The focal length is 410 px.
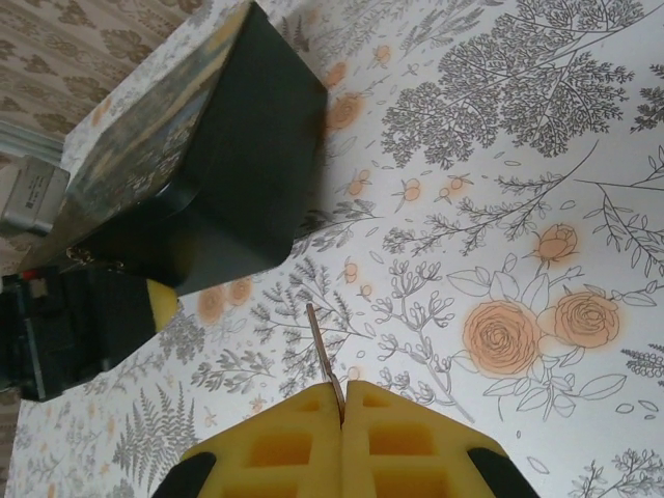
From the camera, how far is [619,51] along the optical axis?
0.669ft

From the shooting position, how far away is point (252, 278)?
34.8 cm

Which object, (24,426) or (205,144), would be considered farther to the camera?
(24,426)

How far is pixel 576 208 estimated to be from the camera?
20.2cm

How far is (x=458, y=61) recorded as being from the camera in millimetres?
263

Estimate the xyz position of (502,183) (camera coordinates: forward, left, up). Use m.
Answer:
(0.228, -0.095, 0.037)

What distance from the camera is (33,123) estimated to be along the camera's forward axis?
0.764 meters

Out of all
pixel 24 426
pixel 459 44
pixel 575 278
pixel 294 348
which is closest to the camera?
pixel 575 278

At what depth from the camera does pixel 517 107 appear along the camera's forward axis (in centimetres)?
23.2

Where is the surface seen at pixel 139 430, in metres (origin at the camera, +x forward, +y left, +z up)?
(0.411, 0.200, -0.186)

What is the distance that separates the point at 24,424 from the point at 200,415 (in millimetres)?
458

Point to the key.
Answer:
[324,356]

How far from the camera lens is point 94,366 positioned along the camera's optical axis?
0.227m

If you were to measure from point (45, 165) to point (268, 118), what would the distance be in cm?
13.2

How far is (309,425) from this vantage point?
71 mm

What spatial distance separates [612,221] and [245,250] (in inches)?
7.61

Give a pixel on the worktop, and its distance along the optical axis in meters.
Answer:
(540, 156), 0.219 meters

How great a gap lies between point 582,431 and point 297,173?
0.705ft

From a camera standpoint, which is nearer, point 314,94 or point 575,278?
point 575,278
